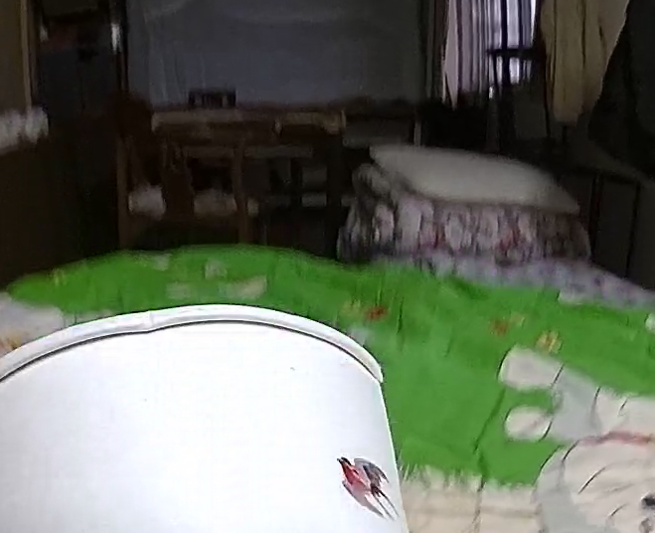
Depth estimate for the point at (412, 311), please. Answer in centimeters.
60.6cm.

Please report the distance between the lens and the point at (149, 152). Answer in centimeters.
181.4cm.

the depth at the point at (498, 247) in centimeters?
193.8cm.

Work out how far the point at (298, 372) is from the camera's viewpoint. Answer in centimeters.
9.7cm.

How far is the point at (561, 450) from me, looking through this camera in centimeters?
39.6cm.

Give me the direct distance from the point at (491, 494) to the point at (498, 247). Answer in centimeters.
167.5cm.

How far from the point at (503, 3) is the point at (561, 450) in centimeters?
315.0cm.

